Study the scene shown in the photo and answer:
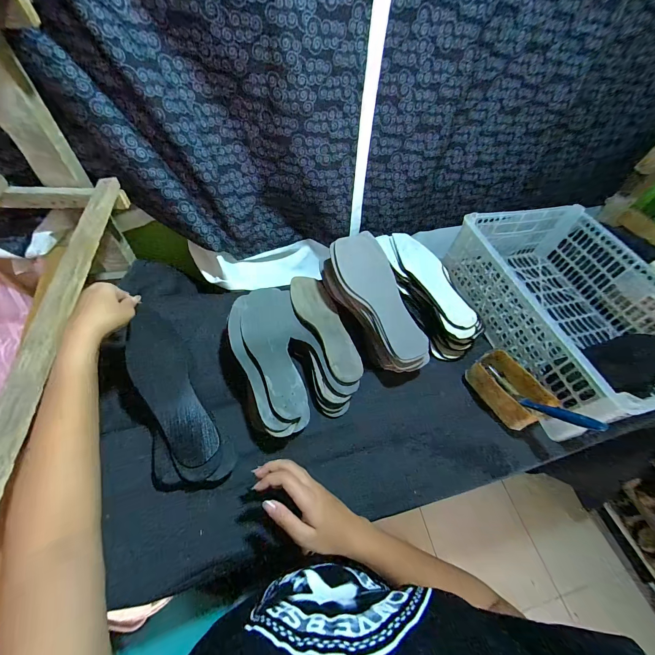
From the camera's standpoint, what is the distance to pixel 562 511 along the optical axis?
1.17 meters

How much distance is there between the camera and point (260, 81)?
49.3 centimetres

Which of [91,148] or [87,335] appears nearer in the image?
[87,335]

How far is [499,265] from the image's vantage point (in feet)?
1.81

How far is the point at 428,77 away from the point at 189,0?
1.327 feet

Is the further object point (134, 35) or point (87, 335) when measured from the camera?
point (134, 35)

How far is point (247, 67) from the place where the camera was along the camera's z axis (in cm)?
47.7

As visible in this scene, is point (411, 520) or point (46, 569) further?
point (411, 520)

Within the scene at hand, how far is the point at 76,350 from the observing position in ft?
1.01

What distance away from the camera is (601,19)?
21.77 inches

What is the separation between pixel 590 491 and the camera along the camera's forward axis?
40.18 inches

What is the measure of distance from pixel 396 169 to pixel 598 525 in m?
1.41

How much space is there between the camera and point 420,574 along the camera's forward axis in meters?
0.34

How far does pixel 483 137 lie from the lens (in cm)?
69.3

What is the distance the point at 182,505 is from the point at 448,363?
19.54 inches

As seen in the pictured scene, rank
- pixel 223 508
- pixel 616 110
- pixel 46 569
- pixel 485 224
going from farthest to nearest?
pixel 616 110
pixel 485 224
pixel 223 508
pixel 46 569

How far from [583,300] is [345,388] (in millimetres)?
606

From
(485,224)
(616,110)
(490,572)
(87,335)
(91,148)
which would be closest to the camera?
(87,335)

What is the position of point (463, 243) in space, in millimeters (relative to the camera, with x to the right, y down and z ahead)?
(292, -181, 638)

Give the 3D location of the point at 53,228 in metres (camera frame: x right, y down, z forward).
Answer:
(-0.552, -0.198, 0.597)

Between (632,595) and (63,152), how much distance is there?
6.764 ft

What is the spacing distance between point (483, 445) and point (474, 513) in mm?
909

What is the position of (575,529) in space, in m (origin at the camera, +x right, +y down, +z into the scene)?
(0.967, 0.789, 1.160)
